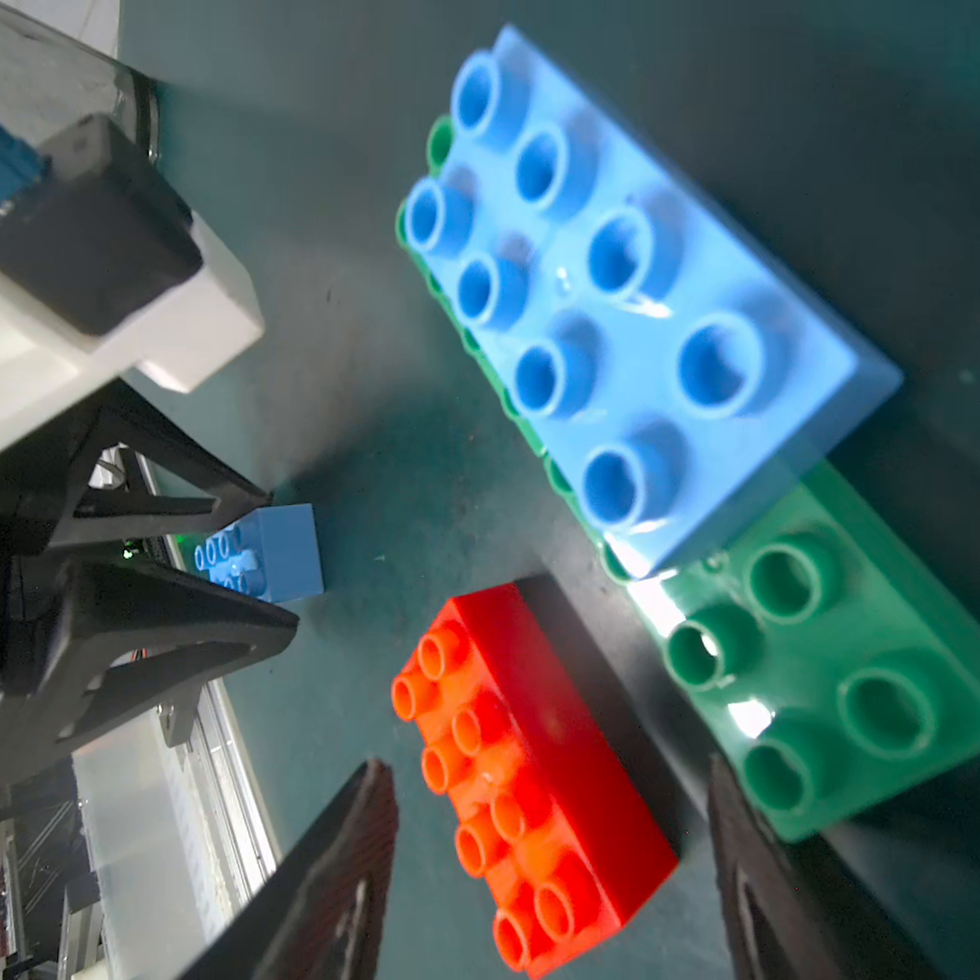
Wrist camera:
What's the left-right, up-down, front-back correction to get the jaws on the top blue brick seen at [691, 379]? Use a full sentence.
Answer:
Reaching the top blue brick seen at [691, 379] means the fingers travel 14 mm right, 70 mm up and 1 mm back.
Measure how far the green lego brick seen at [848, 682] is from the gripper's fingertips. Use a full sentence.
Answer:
The distance separating the green lego brick seen at [848, 682] from the fingertips is 54 mm.
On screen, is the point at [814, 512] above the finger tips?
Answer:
Yes.
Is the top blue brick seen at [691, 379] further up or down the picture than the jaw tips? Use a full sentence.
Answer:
In the picture, the top blue brick seen at [691, 379] appears further up.
